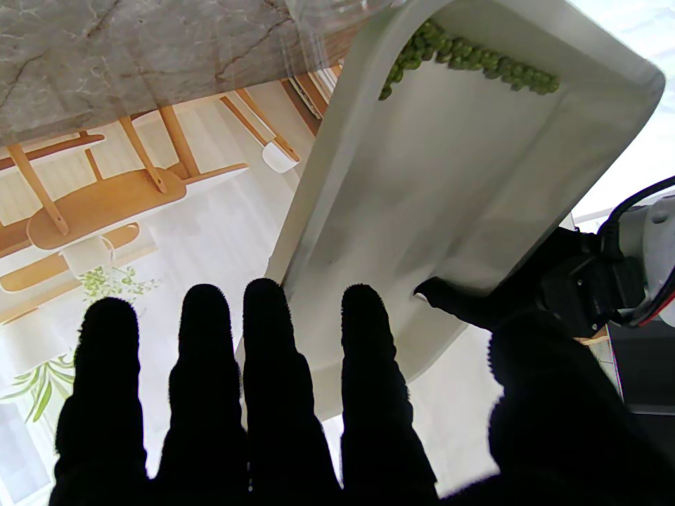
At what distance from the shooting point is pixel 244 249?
0.477 metres

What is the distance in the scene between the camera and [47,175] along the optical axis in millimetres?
413

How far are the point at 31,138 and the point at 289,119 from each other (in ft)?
1.087

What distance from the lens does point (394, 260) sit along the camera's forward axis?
0.282m

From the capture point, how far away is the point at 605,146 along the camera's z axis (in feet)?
0.807

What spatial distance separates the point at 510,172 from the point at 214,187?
1.156 feet

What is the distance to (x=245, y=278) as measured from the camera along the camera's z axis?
46.4 cm

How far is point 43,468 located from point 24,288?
0.178 metres

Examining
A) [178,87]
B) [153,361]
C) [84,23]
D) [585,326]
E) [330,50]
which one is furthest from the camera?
[330,50]

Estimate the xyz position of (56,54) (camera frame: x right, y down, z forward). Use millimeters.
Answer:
(-224, -159, 286)

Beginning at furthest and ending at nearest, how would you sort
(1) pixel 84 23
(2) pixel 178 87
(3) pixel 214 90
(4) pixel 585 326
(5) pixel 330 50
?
(5) pixel 330 50 → (3) pixel 214 90 → (2) pixel 178 87 → (1) pixel 84 23 → (4) pixel 585 326

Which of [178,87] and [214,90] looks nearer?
[178,87]

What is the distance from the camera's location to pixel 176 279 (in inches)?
16.99

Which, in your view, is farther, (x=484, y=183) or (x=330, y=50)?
(x=330, y=50)

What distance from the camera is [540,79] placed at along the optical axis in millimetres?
195

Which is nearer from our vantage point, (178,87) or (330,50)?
(178,87)

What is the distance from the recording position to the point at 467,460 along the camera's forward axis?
0.576m

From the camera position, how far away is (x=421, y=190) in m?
0.246

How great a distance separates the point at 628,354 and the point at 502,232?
11.210 feet

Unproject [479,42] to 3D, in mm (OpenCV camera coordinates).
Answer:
(56, -84, 158)

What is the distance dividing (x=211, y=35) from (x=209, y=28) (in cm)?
1.3

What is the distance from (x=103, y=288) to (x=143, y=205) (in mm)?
109

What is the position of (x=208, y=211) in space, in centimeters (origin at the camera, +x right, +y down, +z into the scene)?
(-16.4, -5.3, 47.5)
